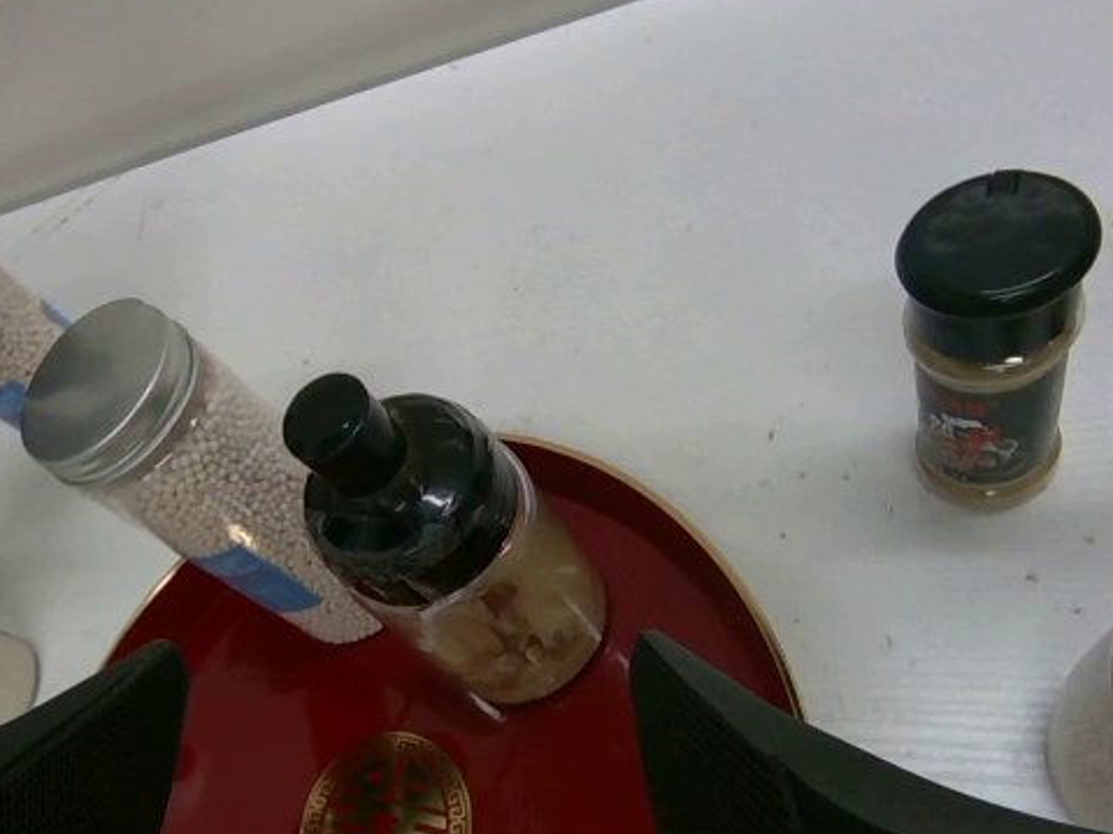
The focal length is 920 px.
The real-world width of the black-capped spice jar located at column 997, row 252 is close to 38 mm.
